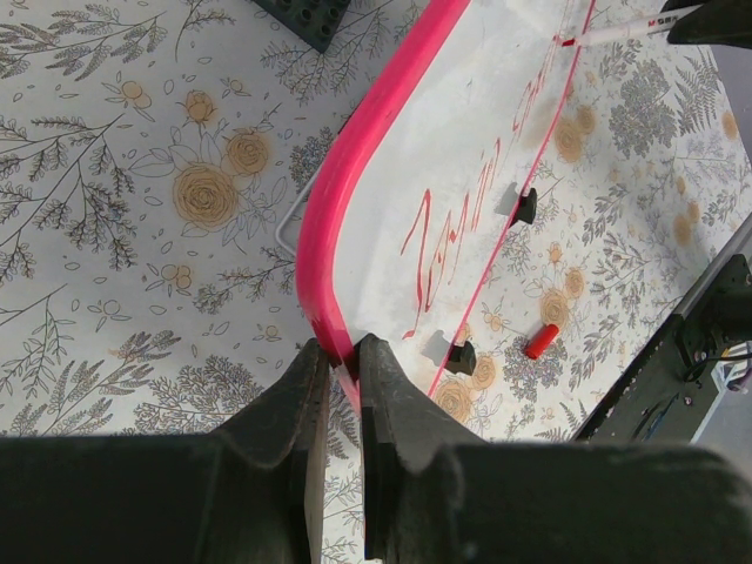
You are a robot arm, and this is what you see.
Seen from the wrist camera, the marker near 660,22 is offset from the fingertips by 0.171m to the right.
Along the gripper's pointing direction, the marker near 660,22 lies ahead of the fingertips by 0.210m.
